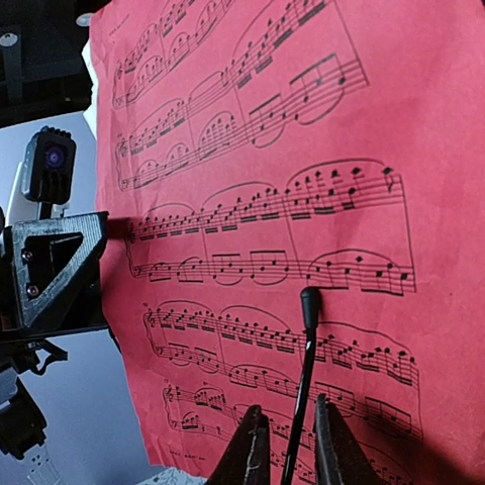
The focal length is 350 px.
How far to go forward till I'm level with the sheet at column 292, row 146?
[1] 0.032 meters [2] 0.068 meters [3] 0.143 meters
[1]

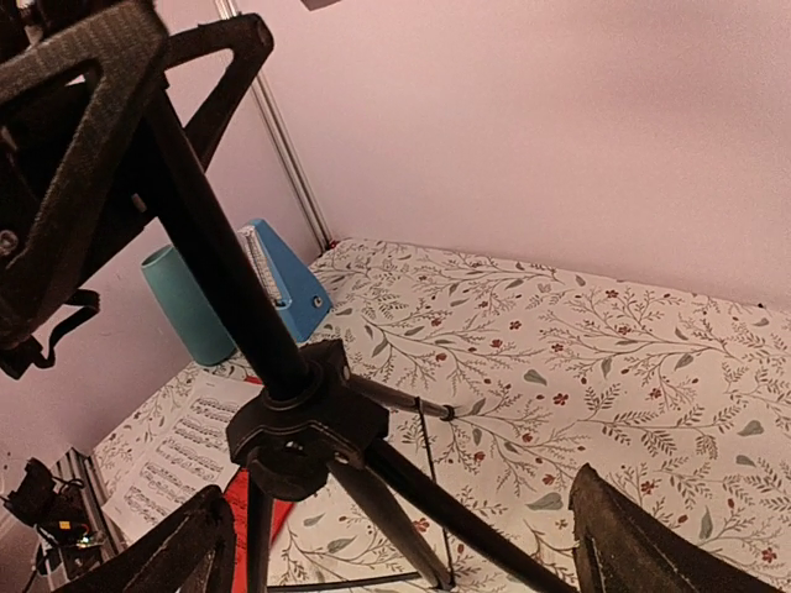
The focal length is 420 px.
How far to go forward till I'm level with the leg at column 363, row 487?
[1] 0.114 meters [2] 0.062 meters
[2]

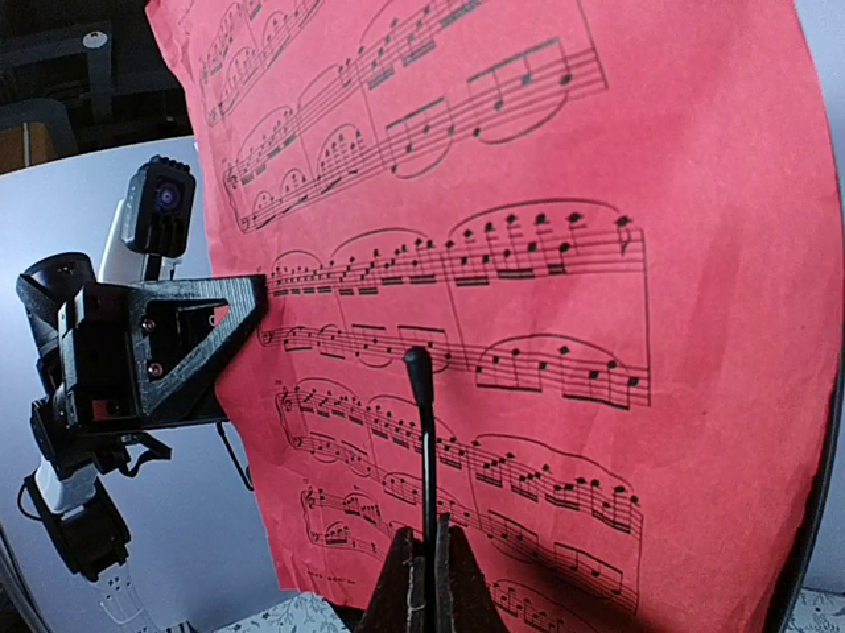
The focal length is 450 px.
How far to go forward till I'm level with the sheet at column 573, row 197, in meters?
0.011 meters

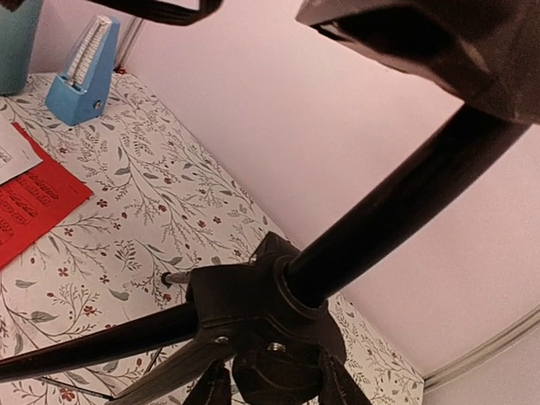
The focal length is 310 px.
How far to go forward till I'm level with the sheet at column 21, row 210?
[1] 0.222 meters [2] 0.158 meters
[1]

